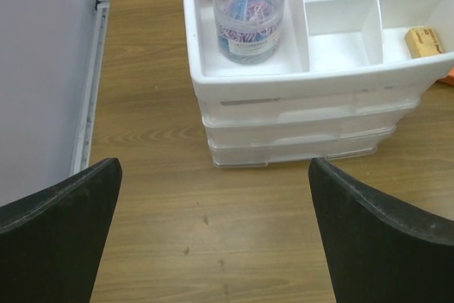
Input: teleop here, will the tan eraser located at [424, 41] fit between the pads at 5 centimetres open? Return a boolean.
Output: true
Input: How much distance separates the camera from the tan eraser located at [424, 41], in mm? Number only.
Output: 296
